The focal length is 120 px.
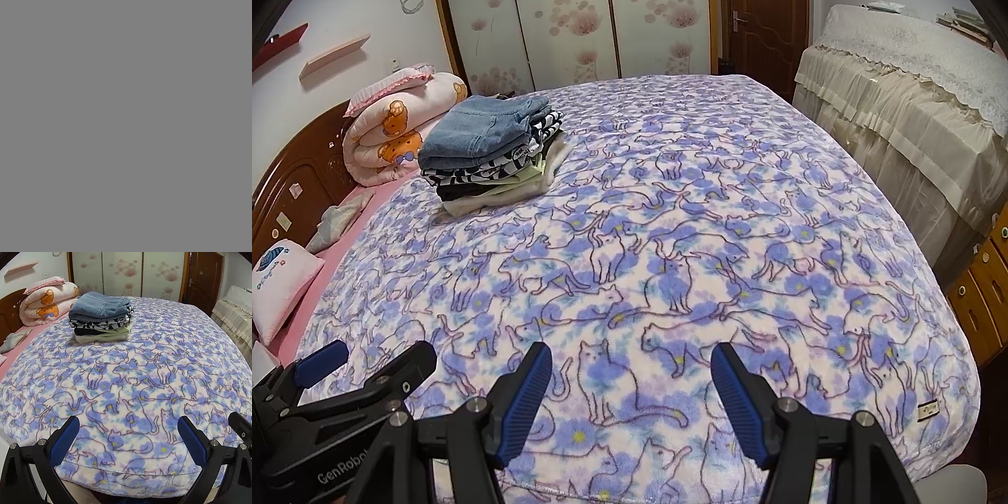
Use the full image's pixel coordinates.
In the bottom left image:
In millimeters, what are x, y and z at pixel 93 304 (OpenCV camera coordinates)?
(-167, -378, 509)

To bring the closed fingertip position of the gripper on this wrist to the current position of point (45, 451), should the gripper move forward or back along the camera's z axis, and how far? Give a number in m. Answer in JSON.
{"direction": "back", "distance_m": 0.072}

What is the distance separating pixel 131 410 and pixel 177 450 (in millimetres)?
172

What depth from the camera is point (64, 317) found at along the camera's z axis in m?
0.85

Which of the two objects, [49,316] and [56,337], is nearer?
[56,337]

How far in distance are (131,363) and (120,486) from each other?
1.305 feet

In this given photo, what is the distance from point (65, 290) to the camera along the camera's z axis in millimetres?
859

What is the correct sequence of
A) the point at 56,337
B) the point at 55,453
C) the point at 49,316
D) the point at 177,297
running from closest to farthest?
the point at 55,453, the point at 56,337, the point at 49,316, the point at 177,297

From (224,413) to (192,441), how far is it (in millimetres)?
373

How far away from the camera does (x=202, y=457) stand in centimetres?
5.7

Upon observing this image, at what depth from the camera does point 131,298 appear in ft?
4.09

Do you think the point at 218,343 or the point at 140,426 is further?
the point at 218,343

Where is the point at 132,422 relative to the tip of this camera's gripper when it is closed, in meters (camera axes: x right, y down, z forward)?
(0.016, 0.077, 0.174)

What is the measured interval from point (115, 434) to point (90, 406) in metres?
0.11

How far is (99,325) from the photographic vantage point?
50.5 centimetres

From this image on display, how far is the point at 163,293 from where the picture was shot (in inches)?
66.32

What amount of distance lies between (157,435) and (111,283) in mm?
2369

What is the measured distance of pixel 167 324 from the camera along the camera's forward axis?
0.68 metres

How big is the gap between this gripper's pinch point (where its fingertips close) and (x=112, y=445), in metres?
0.19

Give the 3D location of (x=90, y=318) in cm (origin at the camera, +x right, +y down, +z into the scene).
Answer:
(-15.7, -26.8, 47.3)

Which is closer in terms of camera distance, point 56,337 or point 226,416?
point 226,416

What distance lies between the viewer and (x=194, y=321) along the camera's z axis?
77.8 centimetres

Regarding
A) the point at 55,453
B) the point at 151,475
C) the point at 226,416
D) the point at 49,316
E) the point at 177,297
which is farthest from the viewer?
the point at 177,297

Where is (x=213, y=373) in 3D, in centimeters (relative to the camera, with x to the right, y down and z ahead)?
(38.4, -2.7, 42.1)

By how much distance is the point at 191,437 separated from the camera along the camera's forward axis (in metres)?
0.08

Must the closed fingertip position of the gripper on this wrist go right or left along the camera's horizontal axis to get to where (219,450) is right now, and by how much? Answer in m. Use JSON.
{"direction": "right", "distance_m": 0.063}

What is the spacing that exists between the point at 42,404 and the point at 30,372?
9.09 inches
